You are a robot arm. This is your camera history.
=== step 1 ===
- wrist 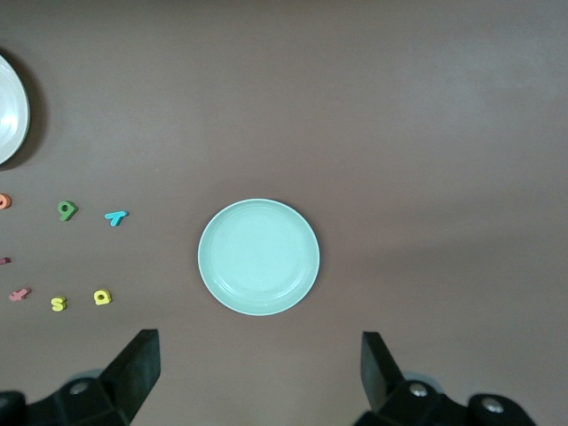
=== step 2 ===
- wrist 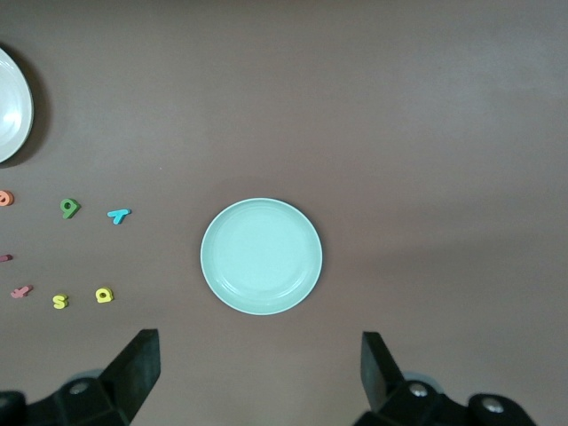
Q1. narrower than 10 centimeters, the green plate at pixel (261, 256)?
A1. No.

